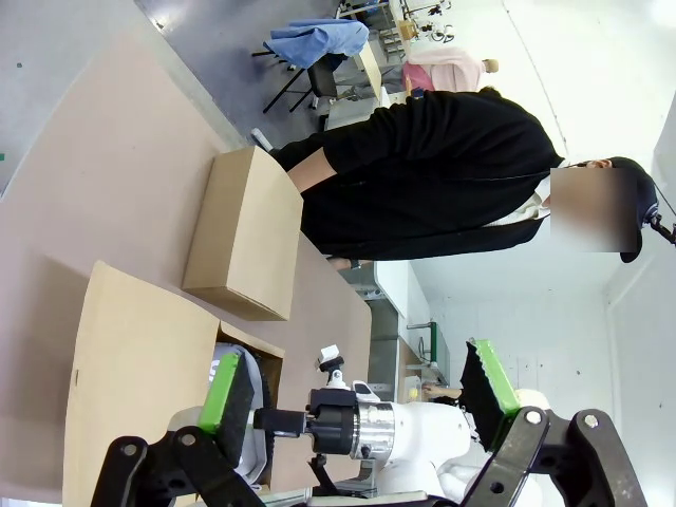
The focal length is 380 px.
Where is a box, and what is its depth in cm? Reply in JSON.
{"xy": [240, 269], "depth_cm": 53.2}
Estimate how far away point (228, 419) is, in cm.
10.3
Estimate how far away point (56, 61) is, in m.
0.988
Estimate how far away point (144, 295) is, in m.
0.365
